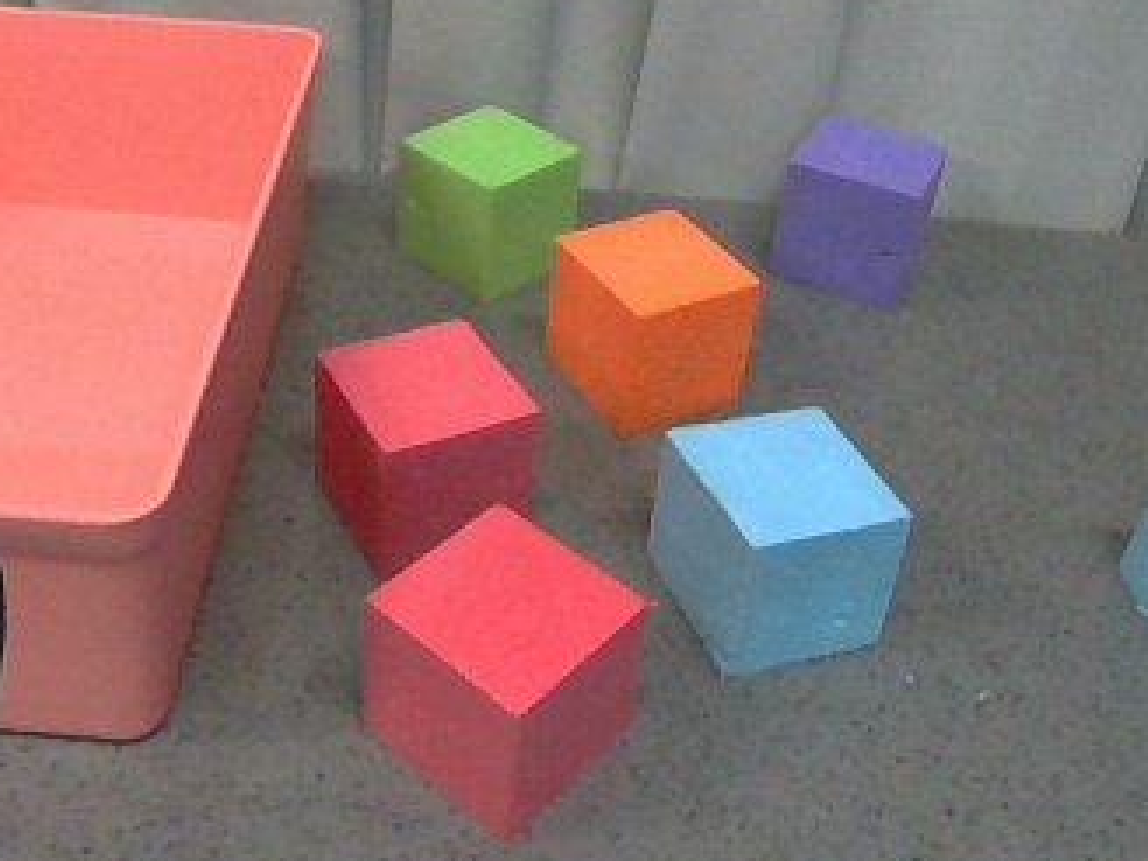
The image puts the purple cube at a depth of 62.6cm.
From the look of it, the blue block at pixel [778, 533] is 43.2cm from the camera.
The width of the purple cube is 6.4cm.
